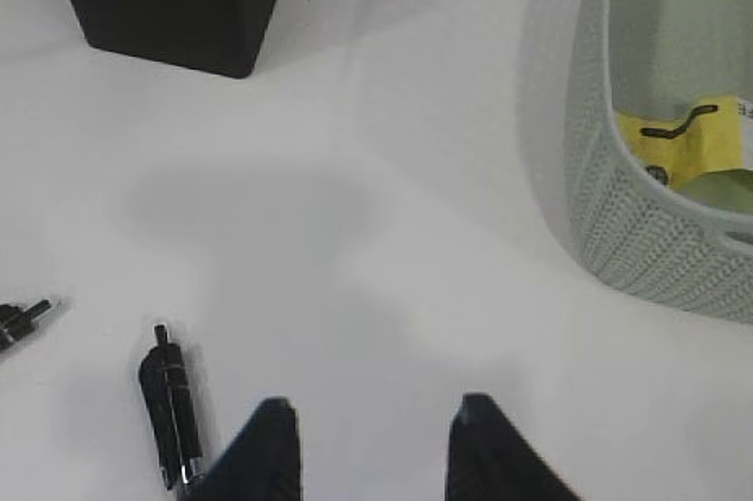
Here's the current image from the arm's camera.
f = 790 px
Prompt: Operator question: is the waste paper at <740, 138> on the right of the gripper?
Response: Yes.

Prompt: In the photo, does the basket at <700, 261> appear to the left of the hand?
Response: No.

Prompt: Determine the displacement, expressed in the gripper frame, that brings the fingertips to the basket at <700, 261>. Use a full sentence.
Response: Shift 105 millimetres to the right, 32 millimetres down and 123 millimetres forward.

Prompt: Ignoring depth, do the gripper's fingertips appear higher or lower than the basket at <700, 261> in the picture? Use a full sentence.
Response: In the picture, the gripper's fingertips appear lower than the basket at <700, 261>.

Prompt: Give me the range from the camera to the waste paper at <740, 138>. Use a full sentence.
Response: The distance between the lens and the waste paper at <740, 138> is 308 millimetres.

